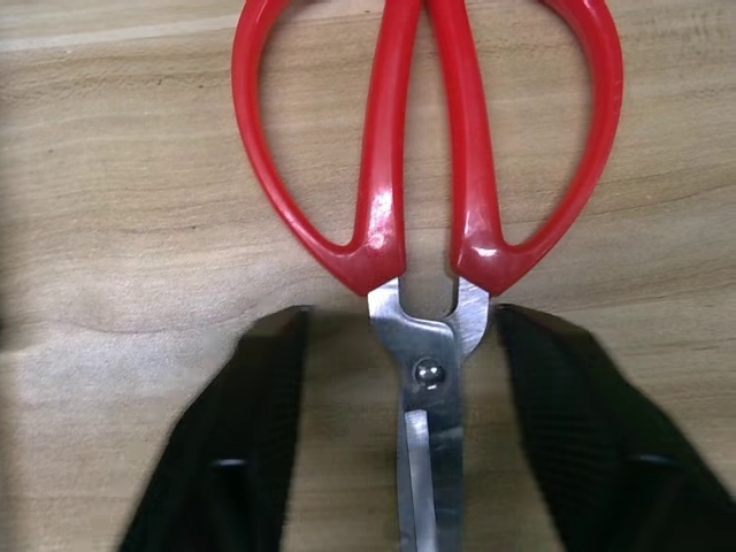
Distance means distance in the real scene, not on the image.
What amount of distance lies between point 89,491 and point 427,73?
12.8 centimetres

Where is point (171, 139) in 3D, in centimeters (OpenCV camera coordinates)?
(-4.7, -3.3, 10.9)

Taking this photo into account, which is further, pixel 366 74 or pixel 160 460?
pixel 366 74

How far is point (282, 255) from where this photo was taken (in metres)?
0.106

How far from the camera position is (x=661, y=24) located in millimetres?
108

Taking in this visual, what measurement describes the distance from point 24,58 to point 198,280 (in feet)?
0.237

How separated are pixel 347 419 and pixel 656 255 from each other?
0.264 feet

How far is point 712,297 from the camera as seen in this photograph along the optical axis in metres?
0.106

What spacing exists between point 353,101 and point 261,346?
2.42 inches

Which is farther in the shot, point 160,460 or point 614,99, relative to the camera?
point 614,99

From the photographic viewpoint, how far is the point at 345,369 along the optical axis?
10.4 centimetres

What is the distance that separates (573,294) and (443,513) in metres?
0.057

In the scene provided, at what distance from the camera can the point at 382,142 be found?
97mm

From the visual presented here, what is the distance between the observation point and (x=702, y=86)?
10.7 centimetres

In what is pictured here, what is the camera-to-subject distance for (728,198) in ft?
0.345

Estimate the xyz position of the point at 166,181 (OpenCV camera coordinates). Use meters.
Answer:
(-0.049, -0.023, 0.108)

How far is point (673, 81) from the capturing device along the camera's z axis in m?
0.107

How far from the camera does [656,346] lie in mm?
105

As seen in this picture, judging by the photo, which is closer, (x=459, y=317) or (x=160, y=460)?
(x=160, y=460)

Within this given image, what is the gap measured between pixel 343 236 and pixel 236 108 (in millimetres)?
38

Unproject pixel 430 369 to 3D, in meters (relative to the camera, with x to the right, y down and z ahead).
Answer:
(0.014, 0.020, 0.099)
